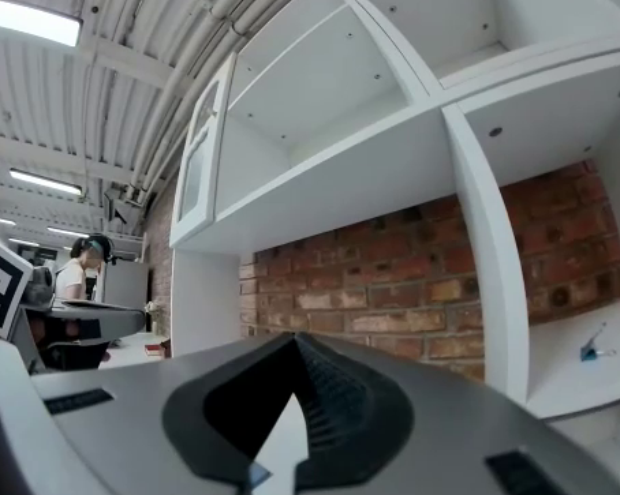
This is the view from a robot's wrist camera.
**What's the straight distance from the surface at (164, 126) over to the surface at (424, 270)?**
That's roughly 2516 mm.

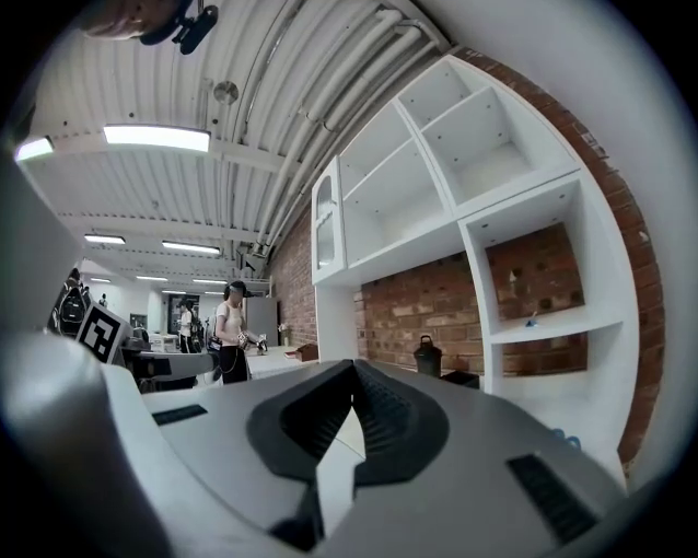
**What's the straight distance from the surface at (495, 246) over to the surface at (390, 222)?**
That's roughly 471 mm.

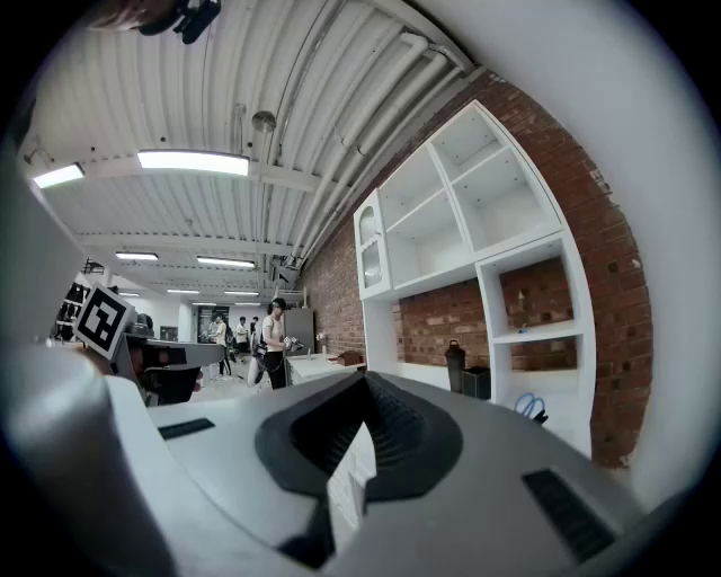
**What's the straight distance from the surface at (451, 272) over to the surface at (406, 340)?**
That's roughly 685 mm.

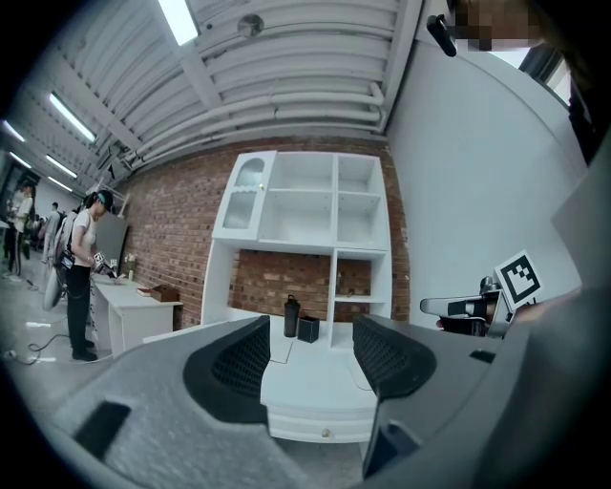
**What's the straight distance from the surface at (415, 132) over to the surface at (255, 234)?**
That's roughly 1349 mm.

